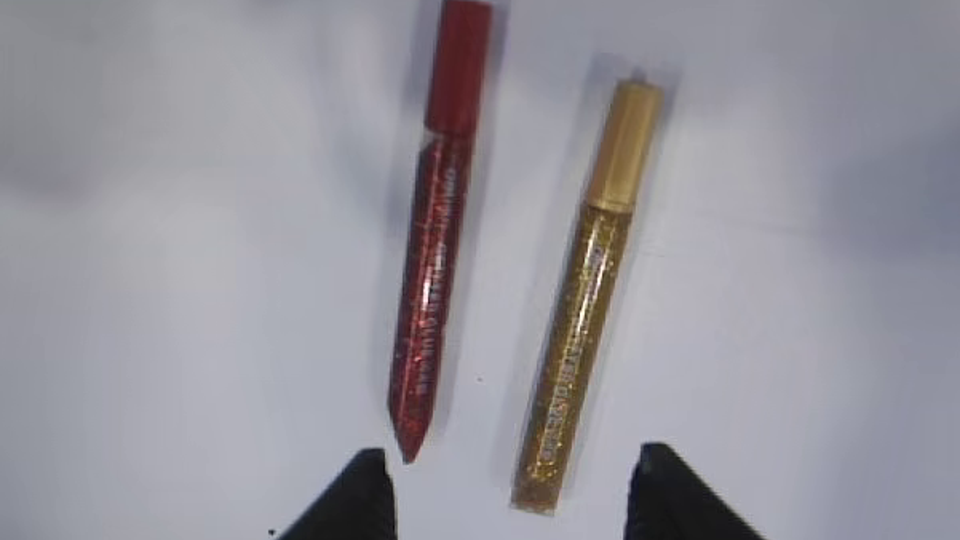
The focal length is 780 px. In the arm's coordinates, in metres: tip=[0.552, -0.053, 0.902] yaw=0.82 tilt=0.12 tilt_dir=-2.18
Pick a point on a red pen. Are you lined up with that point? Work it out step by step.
Red pen: at (433, 323)
Where the gripper would land: (546, 230)
Gap right in the picture ≈ -0.029 m
Gap up in the picture ≈ -0.024 m
Picture right, in the arm's axes = (cos(yaw), sin(yaw)) = (cos(0.82), sin(0.82)) = (0.682, 0.731)
Picture up, in the arm's axes = (-sin(yaw), cos(yaw)) = (-0.731, 0.682)
Move = gap right × picture right + gap up × picture up = -0.029 × (0.682, 0.731) + (-0.024) × (-0.731, 0.682) = (-0.002, -0.038) m
New position = tip + move = (0.552, -0.053) + (-0.002, -0.038) = (0.550, -0.091) m
Length of the move = √((-0.002)² + (-0.038)²) = 0.038 m
Lined up (within 0.02 m)? 0.038 ≥ 0.02, so no
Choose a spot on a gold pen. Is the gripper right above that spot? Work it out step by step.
Gold pen: at (587, 301)
Where the gripper would land: (546, 230)
Gap right in the picture ≈ 0.012 m
Gap up in the picture ≈ -0.015 m
Picture right, in the arm's axes = (cos(yaw), sin(yaw)) = (cos(0.82), sin(0.82)) = (0.682, 0.731)
Picture up, in the arm's axes = (-sin(yaw), cos(yaw)) = (-0.731, 0.682)
Move = gap right × picture right + gap up × picture up = 0.012 × (0.682, 0.731) + (-0.015) × (-0.731, 0.682) = (0.019, -0.001) m
New position = tip + move = (0.552, -0.053) + (0.019, -0.001) = (0.571, -0.054) m
Length of the move = √(0.019² + (-0.001)²) = 0.019 m
Lined up (within 0.02 m)? 0.019 < 0.02, so yes
